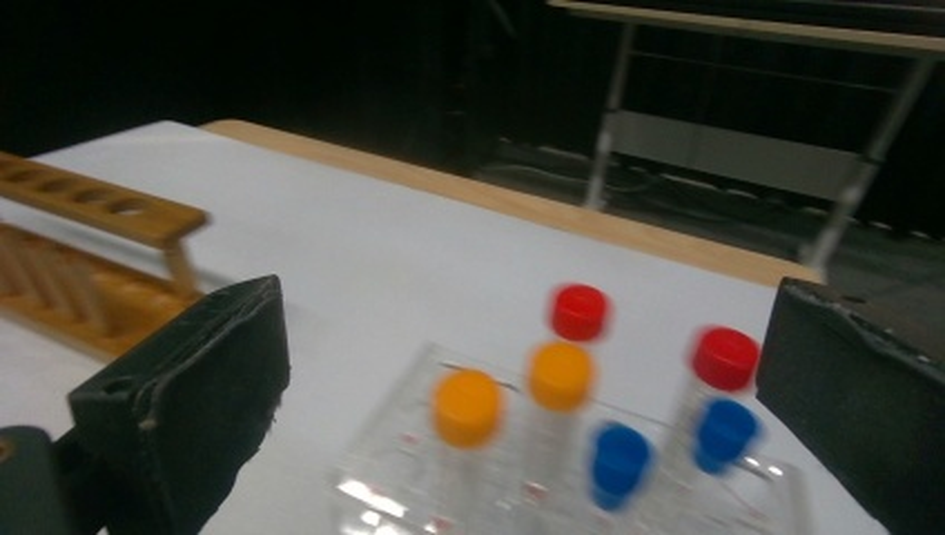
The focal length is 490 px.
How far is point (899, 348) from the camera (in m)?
0.063
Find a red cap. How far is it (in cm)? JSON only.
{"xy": [727, 351], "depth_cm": 14.8}
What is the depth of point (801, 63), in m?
1.646
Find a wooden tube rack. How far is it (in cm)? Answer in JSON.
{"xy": [96, 304], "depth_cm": 28.2}
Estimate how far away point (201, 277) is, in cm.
37.4
